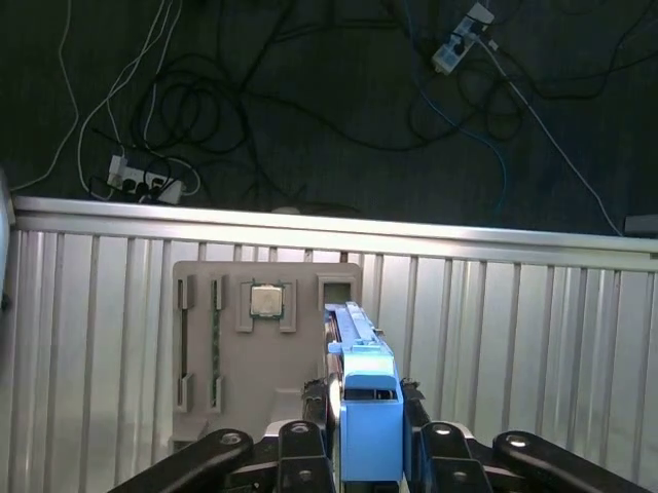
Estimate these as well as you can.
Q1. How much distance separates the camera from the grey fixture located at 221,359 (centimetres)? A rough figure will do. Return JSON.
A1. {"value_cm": 45}

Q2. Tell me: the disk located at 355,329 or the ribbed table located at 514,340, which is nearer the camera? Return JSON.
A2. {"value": "disk"}

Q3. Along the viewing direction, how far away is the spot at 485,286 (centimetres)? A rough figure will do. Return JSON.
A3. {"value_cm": 46}

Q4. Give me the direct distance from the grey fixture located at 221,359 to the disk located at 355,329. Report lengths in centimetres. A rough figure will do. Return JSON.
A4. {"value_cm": 30}

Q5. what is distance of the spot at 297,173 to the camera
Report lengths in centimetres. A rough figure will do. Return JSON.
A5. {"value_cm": 128}

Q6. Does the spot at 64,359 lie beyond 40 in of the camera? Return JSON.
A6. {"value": false}

